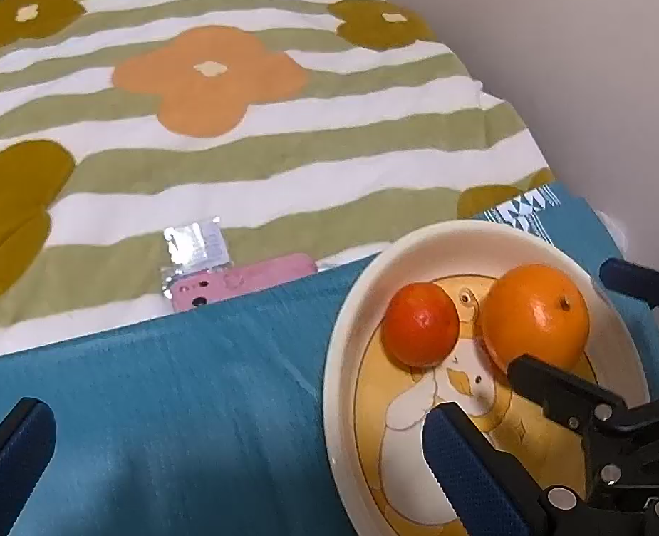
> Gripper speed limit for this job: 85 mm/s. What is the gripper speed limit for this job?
The gripper speed limit is 85 mm/s.
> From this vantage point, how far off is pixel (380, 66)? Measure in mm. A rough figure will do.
about 683 mm
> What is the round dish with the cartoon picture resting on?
The round dish is resting on the blue cloth.
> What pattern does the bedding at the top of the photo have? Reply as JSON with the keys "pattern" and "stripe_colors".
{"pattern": "stripes with large flowers", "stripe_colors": ["green", "white"]}
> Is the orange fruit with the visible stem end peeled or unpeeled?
Unpeeled
